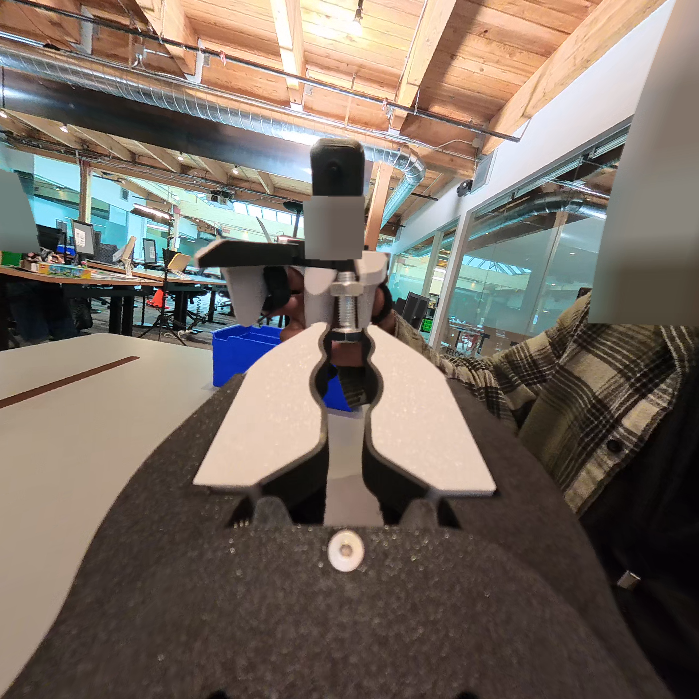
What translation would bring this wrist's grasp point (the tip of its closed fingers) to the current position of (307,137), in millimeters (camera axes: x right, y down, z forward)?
(-481, -2415, 3215)

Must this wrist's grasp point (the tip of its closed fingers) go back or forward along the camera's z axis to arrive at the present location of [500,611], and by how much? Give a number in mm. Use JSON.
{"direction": "back", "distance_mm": 100}

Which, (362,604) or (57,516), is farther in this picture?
(57,516)

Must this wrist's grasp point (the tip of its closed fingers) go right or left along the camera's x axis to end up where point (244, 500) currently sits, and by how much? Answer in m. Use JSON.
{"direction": "left", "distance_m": 0.021}

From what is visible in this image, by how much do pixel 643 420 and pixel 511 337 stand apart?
12.333 feet

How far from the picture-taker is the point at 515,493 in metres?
0.063

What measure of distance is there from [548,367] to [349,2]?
3.630 m

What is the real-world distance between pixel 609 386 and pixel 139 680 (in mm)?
374

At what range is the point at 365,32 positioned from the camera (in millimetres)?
2721

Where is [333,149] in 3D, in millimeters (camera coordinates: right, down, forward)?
(-13, -161, 236)

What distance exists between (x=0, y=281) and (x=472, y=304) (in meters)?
4.520

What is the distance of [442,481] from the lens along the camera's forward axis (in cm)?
6.5

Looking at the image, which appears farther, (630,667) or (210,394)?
(210,394)

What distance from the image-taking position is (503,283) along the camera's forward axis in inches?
148.48

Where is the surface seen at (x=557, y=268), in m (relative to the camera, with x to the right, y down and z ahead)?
(2.326, -0.903, 3.284)

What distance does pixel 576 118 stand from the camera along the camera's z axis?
7.561 feet

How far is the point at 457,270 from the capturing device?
404.6 cm

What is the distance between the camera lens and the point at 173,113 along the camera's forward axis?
11.908 ft

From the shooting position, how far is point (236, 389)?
3.46 inches

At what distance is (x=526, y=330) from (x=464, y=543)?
397.0cm

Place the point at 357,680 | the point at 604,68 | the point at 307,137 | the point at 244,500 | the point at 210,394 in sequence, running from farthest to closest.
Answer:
the point at 307,137 → the point at 604,68 → the point at 210,394 → the point at 244,500 → the point at 357,680

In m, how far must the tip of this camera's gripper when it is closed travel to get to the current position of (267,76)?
4.647

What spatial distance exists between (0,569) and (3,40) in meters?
5.507

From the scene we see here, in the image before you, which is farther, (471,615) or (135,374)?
(135,374)

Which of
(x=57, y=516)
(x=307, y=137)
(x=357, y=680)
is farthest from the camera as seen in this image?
(x=307, y=137)

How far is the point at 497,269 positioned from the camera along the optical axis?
389.3 centimetres

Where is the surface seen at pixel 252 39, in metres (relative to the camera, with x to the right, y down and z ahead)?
(-1.016, -3.257, 3.081)
